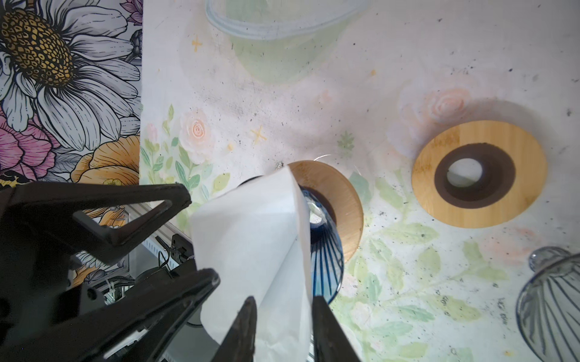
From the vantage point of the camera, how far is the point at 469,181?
0.22m

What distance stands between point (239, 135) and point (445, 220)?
30.6 cm

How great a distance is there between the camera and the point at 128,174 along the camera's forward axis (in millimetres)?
553

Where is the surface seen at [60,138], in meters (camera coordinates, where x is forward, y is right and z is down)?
(0.411, -0.454, -0.103)

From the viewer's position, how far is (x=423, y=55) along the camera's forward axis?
216 mm

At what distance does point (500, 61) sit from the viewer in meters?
0.19

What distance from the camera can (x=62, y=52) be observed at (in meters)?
0.37

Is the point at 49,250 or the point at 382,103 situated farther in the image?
the point at 382,103

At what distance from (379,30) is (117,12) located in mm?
504

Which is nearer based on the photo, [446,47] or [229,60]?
[446,47]

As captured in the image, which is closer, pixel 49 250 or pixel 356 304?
pixel 49 250

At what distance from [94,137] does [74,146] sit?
0.04m

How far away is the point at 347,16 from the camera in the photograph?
9.42 inches

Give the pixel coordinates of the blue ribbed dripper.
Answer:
(323, 260)

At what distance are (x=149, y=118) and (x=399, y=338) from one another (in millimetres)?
603

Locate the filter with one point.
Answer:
(251, 225)

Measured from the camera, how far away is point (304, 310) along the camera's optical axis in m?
0.09

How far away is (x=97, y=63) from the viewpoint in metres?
0.41

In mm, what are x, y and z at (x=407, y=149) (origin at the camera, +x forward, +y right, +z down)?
(240, 146, -47)
